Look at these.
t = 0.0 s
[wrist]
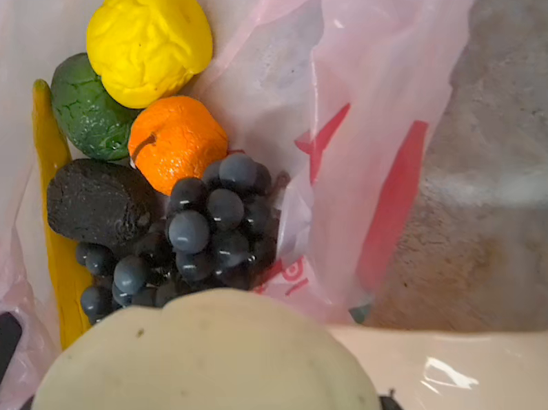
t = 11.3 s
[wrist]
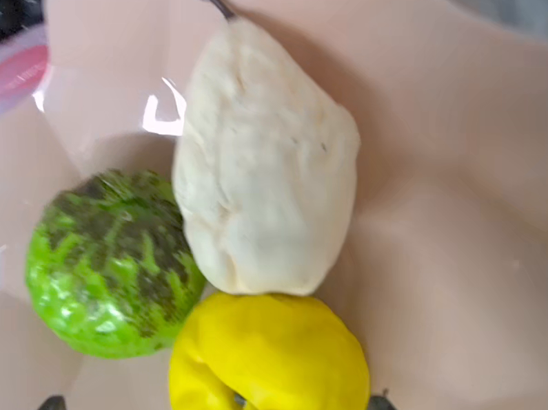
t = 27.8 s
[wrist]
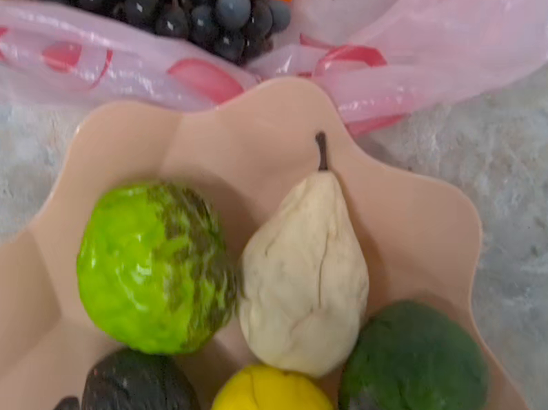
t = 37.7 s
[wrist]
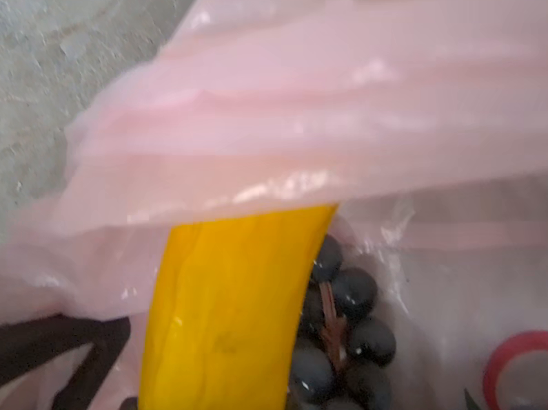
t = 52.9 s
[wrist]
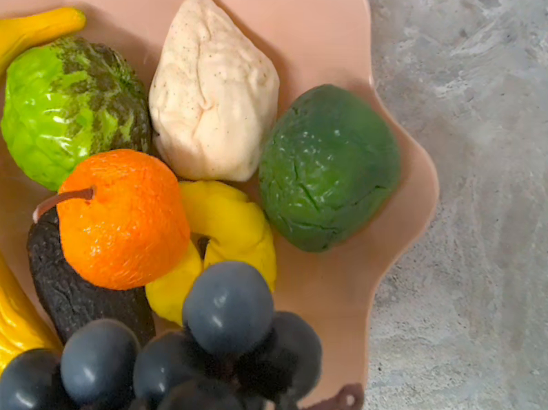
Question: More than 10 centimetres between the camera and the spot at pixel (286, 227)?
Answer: yes

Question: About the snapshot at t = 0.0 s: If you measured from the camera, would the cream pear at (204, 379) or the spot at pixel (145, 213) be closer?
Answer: The cream pear at (204, 379) is closest.

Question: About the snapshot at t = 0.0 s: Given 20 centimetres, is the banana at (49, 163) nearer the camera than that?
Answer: no

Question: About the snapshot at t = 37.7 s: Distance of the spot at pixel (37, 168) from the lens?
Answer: About 24.5 centimetres from the camera.

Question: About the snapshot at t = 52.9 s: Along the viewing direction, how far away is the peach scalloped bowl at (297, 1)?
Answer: Somewhere near 23.0 centimetres.

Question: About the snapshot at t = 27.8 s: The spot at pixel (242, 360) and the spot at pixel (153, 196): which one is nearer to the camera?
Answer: the spot at pixel (153, 196)

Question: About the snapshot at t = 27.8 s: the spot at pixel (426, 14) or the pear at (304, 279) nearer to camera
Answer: I'd say the pear at (304, 279).

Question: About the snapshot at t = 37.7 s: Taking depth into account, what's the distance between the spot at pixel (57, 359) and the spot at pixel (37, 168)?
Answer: Straight line: 12.4 centimetres.

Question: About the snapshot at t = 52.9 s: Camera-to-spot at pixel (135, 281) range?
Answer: Somewhere near 18.6 centimetres.

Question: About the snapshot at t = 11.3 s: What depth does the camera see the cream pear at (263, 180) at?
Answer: The camera is 14.4 centimetres from the cream pear at (263, 180).

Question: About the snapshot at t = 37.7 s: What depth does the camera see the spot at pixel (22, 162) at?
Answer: About 24.7 centimetres.

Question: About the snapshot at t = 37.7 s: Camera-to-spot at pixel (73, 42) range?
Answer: About 24.7 centimetres from the camera.

